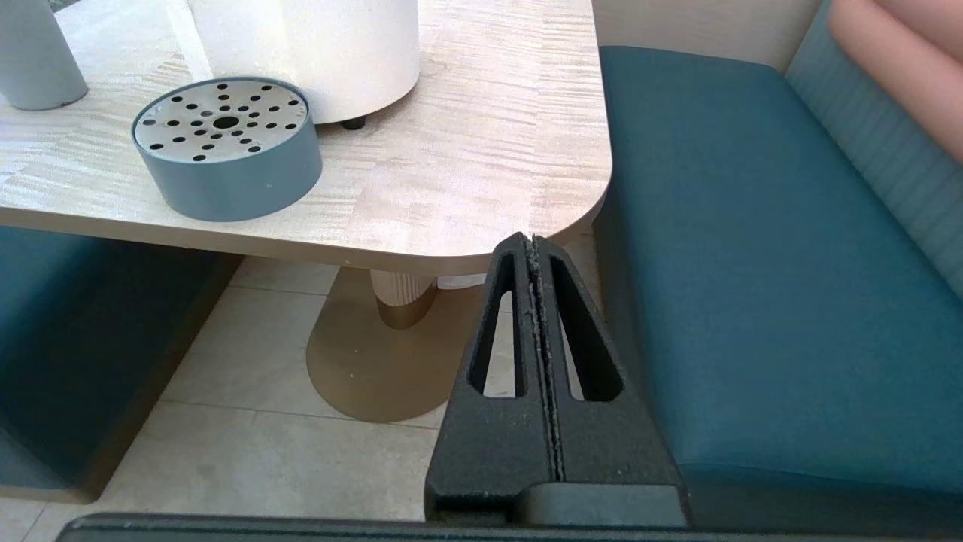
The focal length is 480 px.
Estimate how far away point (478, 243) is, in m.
0.34
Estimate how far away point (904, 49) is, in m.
1.01
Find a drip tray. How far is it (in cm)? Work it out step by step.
Pixel: (226, 146)
Opposite edges: (149, 169), (314, 128)
Size in pixels = √((314 − 149)² + (169 − 128)²) = 170 px
True size ≈ 11.0 cm
Distance from the camera = focal length × true size / size in pixels = 480 × 11.0 / 170 = 31.1 cm
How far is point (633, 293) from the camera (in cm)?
79.6
